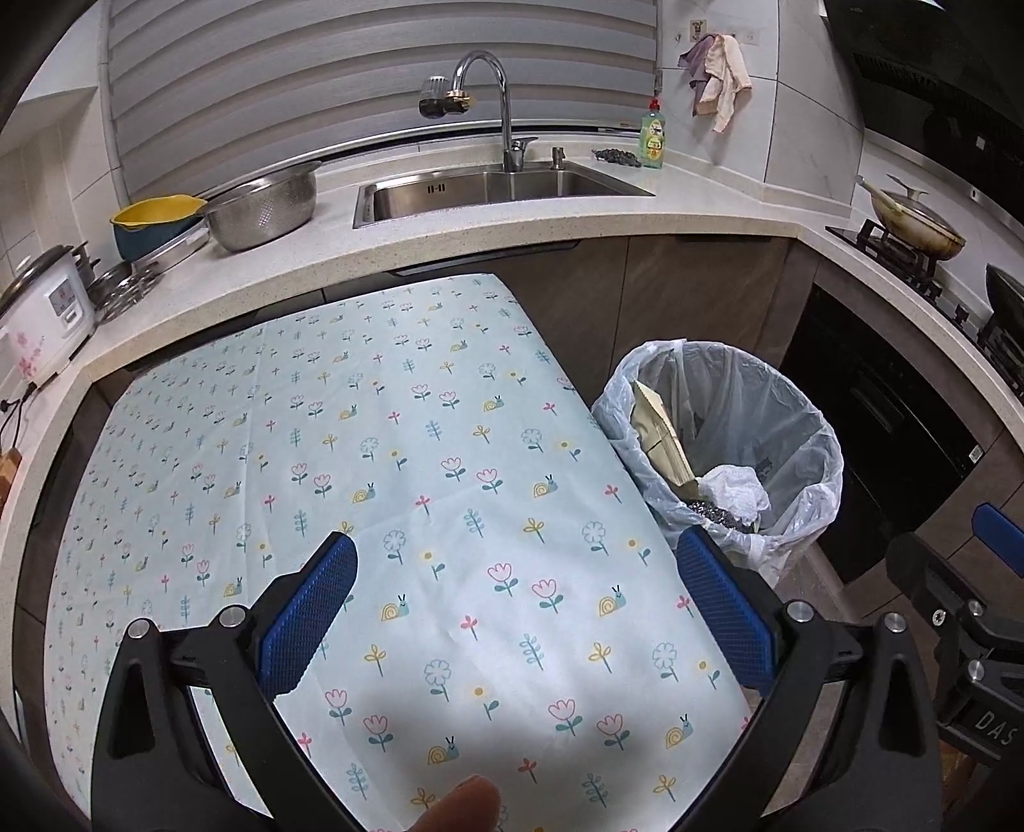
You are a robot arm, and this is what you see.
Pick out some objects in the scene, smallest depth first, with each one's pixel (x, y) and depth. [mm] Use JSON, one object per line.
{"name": "crumpled white tissue", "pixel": [738, 490], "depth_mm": 345}
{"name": "trash can", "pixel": [724, 404], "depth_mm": 432}
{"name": "metal colander", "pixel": [259, 211], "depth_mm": 522}
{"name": "chrome faucet", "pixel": [440, 97], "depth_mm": 576}
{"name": "dish soap bottle", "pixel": [652, 132], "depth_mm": 850}
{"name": "stainless steel sink", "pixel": [408, 196], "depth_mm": 858}

